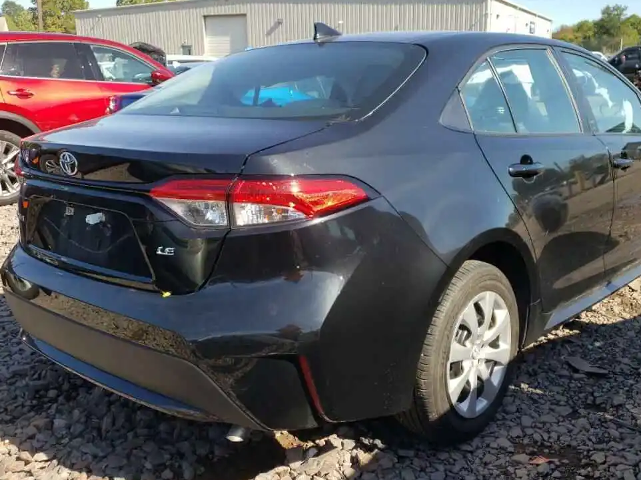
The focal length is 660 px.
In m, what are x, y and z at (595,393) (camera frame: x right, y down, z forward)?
(1.32, 0.74, 3.11)

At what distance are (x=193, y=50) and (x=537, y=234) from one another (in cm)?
3661

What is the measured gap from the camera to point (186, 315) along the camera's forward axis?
207 centimetres

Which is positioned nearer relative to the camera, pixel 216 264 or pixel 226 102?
pixel 216 264

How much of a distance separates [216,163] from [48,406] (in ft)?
5.74

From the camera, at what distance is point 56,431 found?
9.57 feet

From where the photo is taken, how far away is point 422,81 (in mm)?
2579

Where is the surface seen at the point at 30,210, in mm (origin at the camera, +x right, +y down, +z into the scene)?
(-1123, -116, 2653)

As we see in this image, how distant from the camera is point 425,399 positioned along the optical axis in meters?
2.41

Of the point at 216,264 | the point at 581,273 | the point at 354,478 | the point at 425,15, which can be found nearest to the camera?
the point at 216,264

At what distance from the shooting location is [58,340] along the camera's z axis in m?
2.54

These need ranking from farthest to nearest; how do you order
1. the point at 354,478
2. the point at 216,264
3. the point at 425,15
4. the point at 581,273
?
the point at 425,15
the point at 581,273
the point at 354,478
the point at 216,264

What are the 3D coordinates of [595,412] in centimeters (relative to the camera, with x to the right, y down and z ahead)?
(125, 79, 295)

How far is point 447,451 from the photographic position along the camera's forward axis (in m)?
2.66

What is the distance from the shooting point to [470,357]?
2626mm

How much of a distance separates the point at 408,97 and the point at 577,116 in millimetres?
1285

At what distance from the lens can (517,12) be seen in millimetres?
37668

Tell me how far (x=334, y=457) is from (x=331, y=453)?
0.08ft

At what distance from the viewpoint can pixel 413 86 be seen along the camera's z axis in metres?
2.54

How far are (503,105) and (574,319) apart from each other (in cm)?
168

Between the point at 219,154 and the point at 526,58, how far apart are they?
72.5 inches

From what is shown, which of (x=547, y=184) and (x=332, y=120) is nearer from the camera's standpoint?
(x=332, y=120)

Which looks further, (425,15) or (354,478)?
(425,15)
